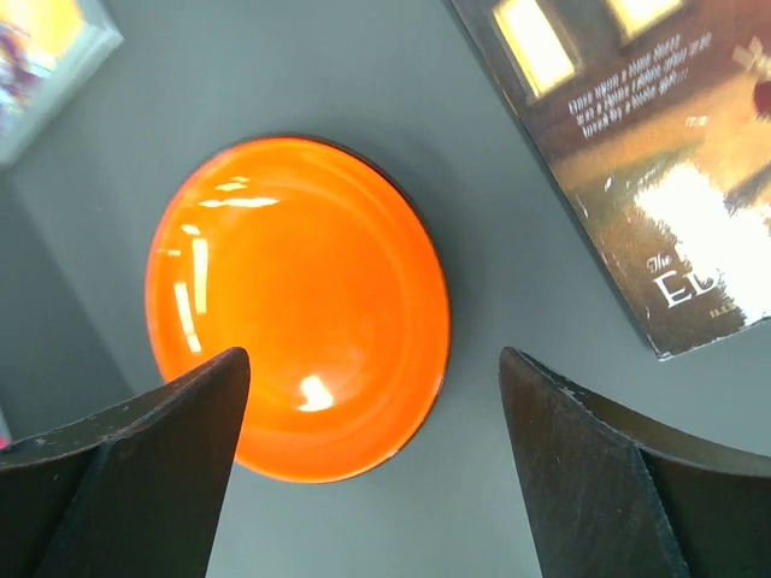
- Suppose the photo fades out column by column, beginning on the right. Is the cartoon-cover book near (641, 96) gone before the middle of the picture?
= yes
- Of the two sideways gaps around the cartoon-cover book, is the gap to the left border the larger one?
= yes
